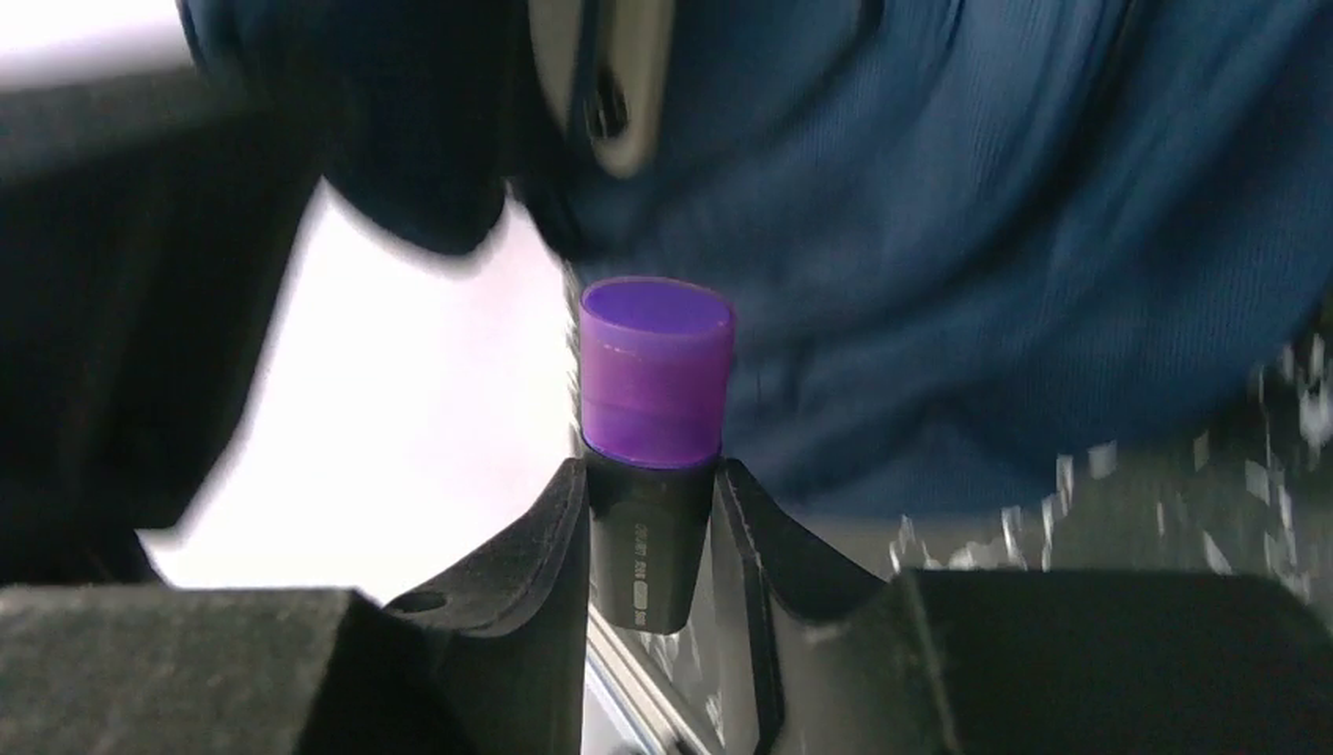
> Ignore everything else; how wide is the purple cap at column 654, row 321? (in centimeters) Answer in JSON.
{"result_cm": 2.5}
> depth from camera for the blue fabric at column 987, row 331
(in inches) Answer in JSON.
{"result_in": 5.0}
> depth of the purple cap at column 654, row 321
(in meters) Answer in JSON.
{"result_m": 0.111}
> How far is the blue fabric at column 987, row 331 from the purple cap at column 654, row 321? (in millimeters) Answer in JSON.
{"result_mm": 65}
